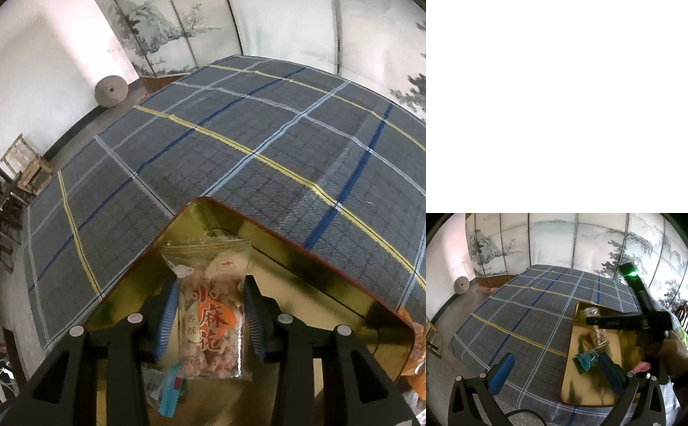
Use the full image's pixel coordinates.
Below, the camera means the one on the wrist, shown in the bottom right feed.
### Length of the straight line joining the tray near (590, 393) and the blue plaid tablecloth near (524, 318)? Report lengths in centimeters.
Approx. 25.3 centimeters

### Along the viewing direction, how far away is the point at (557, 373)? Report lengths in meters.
Approx. 0.185 meters

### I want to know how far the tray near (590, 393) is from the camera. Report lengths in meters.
Approx. 0.156 meters

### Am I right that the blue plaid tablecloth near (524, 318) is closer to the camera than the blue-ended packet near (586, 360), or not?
No

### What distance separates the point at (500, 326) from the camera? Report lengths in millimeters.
Approx. 256 millimeters

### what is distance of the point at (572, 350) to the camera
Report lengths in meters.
Approx. 0.220 meters

